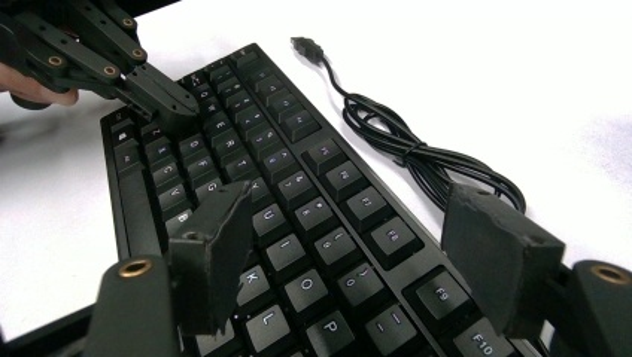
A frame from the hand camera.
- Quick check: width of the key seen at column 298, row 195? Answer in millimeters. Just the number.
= 16
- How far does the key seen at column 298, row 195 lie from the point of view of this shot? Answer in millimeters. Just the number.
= 153
